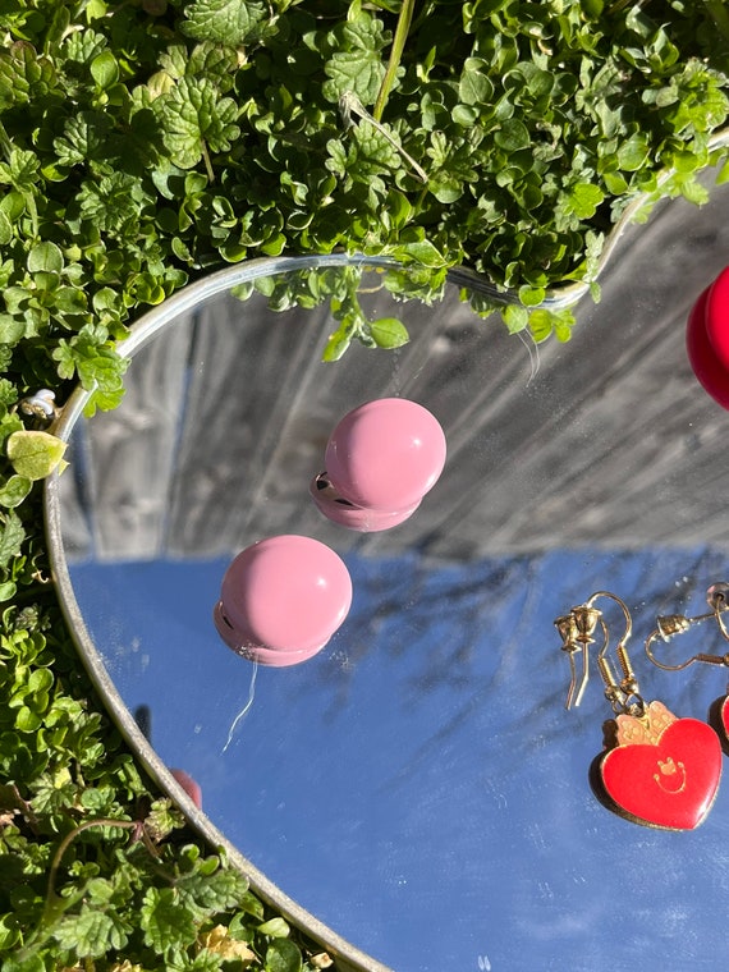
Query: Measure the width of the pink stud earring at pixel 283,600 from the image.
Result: 0.021 meters
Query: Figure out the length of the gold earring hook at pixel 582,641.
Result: 0.018 meters
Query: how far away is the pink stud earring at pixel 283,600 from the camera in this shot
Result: 0.218 meters
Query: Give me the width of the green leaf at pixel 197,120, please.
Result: 0.013 meters
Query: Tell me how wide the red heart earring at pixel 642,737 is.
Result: 0.017 meters
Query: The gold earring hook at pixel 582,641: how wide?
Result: 0.011 meters
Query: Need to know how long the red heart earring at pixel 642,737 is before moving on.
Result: 0.038 meters
